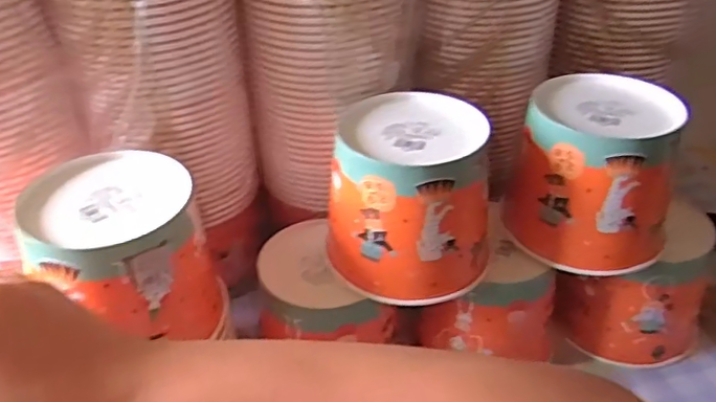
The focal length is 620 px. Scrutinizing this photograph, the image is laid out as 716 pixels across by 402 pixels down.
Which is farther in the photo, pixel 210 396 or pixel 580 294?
pixel 580 294

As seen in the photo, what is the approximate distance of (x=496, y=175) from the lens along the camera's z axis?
690 millimetres

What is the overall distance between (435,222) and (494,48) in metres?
0.221

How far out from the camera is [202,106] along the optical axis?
0.588 meters

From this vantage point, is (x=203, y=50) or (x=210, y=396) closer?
(x=210, y=396)

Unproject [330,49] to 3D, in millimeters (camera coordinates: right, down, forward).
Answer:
(-26, -139, 568)

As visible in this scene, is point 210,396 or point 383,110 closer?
point 210,396

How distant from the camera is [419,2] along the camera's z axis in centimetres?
58.5

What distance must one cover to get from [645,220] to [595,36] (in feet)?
0.705

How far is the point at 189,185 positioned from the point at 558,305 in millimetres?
416

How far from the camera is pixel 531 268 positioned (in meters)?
0.596

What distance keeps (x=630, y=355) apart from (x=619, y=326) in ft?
0.127

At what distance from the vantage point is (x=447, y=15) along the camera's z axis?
1.942 feet

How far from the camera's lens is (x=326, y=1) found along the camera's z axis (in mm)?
543

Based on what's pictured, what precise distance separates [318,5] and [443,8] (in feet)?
0.418

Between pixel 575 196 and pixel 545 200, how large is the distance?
0.029 m

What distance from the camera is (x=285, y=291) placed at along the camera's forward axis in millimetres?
575

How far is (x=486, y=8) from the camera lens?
593mm

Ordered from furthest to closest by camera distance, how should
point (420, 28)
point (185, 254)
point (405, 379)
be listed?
point (420, 28)
point (185, 254)
point (405, 379)

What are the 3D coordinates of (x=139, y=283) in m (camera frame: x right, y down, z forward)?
(-0.164, 0.062, 0.464)

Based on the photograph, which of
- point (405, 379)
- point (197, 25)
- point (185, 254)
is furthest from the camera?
point (197, 25)

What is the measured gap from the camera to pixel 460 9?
585mm

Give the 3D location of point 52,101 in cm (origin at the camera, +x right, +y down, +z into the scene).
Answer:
(-28.2, -9.3, 57.1)
